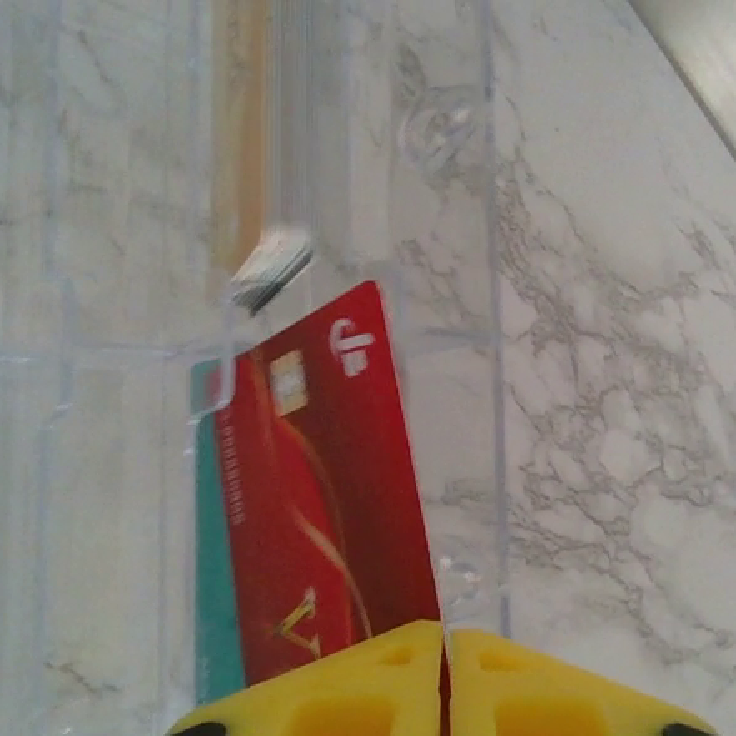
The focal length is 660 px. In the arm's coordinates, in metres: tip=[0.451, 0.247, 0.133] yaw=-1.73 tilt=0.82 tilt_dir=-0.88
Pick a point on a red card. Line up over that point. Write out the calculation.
Red card: at (328, 502)
Going straight down, the gripper lands at: (210, 579)
Gap right in the picture ≈ -0.010 m (measured in the arm's xy plane; from this camera angle, the point appears right of the landing spot)
Gap up in the picture ≈ 0.023 m
Picture right, in the arm's axes = (cos(yaw), sin(yaw)) = (cos(-1.73), sin(-1.73)) = (-0.159, -0.987)
Picture up, in the arm's axes = (-sin(yaw), cos(yaw)) = (0.987, -0.159)
Move = gap right · picture right + gap up · picture up = -0.010 · (-0.159, -0.987) + 0.023 · (0.987, -0.159) = (0.024, 0.006) m
New position = tip + move = (0.451, 0.247) + (0.024, 0.006) = (0.475, 0.253) m
Distance to move = √(0.024² + 0.006²) = 0.025 m
Lined up to begin with (within 0.02 m)? 0.025 ≥ 0.02, so no
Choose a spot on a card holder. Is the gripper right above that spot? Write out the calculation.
Card holder: at (362, 167)
Going straight down, the gripper lands at: (210, 579)
Gap right in the picture ≈ 0.042 m
Gap up in the picture ≈ 0.139 m
Picture right, in the arm's axes = (cos(yaw), sin(yaw)) = (cos(-1.73), sin(-1.73)) = (-0.159, -0.987)
Picture up, in the arm's axes = (-sin(yaw), cos(yaw)) = (0.987, -0.159)
Move = gap right · picture right + gap up · picture up = 0.042 · (-0.159, -0.987) + 0.139 · (0.987, -0.159) = (0.131, -0.064) m
New position = tip + move = (0.451, 0.247) + (0.131, -0.064) = (0.582, 0.183) m
Distance to move = √(0.131² + (-0.064)²) = 0.146 m
Lined up (within 0.02 m)? 0.146 ≥ 0.02, so no
